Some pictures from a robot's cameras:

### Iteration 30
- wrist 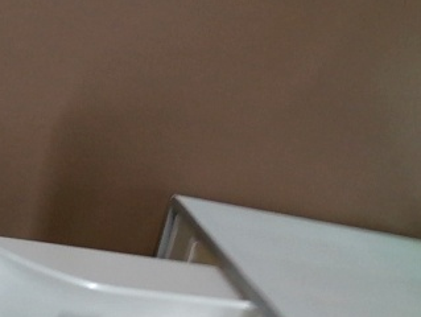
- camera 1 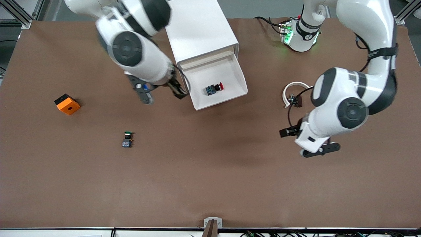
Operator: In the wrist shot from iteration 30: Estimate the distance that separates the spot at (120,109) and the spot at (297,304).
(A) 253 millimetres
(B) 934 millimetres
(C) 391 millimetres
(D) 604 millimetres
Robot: (A) 253 millimetres

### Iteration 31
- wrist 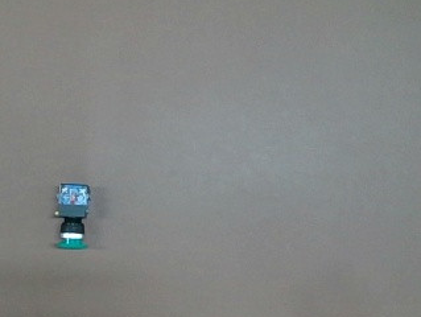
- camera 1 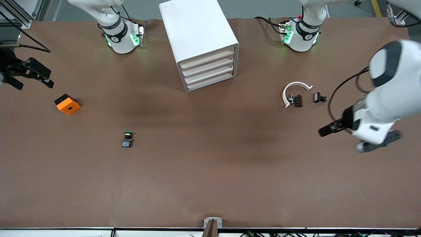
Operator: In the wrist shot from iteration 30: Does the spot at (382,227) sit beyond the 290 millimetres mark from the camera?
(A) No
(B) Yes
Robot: (B) Yes
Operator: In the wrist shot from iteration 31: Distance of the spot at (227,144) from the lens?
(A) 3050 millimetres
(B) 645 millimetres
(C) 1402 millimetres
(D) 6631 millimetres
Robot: (B) 645 millimetres
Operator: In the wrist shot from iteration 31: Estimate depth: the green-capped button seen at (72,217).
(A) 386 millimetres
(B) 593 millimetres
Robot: (B) 593 millimetres
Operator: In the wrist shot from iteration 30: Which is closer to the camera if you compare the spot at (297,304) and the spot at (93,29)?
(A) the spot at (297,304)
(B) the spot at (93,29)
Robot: (A) the spot at (297,304)
